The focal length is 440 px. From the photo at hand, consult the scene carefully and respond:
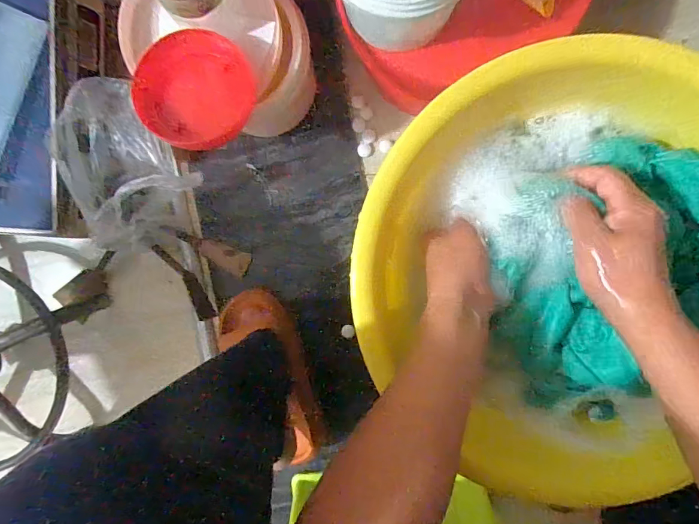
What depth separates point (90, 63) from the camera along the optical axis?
1.890 feet

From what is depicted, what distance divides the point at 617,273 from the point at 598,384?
0.419 ft

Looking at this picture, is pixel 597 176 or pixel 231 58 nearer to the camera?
pixel 597 176

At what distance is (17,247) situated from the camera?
26.83 inches

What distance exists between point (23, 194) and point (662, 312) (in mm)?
743

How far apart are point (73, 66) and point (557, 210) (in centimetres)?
59.4

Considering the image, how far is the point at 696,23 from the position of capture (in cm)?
61.4

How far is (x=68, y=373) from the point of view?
619mm

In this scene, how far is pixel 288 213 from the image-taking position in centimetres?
65.7

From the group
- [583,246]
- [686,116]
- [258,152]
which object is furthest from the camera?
[258,152]

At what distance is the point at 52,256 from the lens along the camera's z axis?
0.67 meters

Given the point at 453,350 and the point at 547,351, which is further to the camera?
the point at 547,351

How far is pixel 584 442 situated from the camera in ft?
1.23

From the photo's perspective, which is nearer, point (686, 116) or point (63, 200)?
point (686, 116)

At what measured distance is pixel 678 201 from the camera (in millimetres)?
349

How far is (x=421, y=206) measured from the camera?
39.0cm

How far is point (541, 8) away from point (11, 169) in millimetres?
672

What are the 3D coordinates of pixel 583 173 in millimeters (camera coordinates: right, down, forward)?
(177, -67, 330)

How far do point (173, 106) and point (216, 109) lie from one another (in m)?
0.04

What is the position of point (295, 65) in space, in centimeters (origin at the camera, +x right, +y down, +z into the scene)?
(-6.1, -22.0, 48.9)

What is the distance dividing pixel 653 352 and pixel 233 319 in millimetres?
530

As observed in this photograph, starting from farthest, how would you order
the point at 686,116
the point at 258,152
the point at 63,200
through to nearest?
the point at 258,152 > the point at 63,200 > the point at 686,116

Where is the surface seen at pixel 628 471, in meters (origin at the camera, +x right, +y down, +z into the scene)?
(0.232, 0.174, 0.362)
